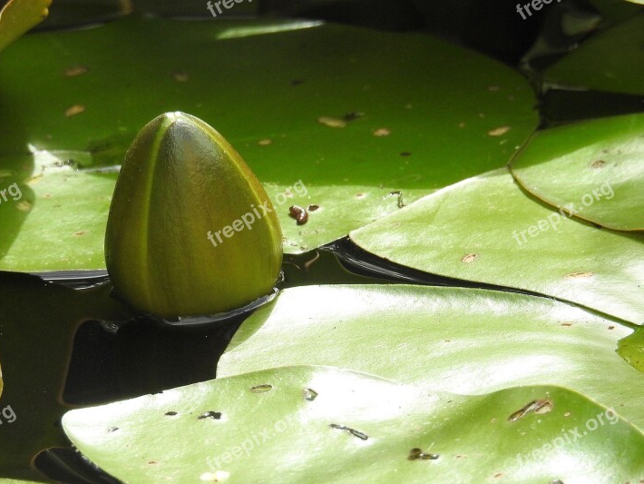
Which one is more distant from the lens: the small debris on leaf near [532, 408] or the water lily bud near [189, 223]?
water lily bud

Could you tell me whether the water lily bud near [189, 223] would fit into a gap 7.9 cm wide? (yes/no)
yes

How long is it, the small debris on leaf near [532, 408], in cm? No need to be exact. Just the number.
1

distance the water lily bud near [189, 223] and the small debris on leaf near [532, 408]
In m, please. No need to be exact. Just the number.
0.11

